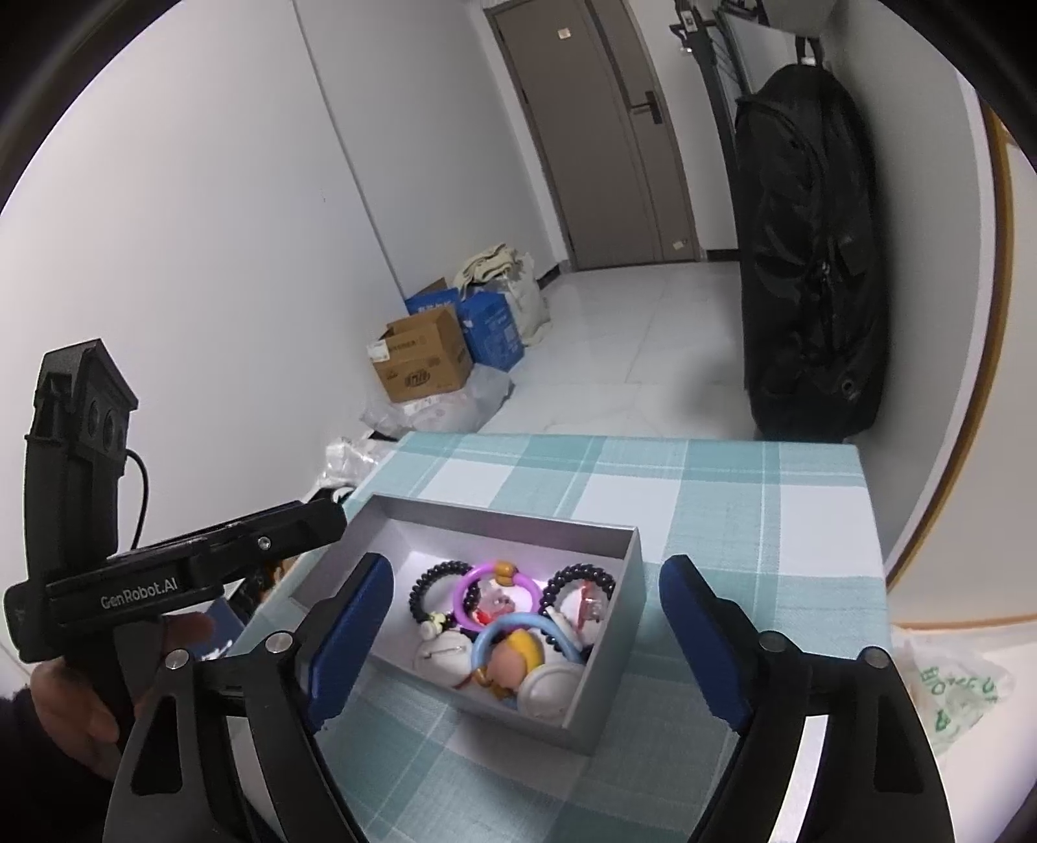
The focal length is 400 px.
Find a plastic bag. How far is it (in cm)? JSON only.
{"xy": [462, 411], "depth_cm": 115.5}
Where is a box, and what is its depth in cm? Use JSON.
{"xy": [419, 358], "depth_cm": 113.9}
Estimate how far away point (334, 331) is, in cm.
110.4
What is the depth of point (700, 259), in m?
2.030
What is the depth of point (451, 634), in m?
0.221
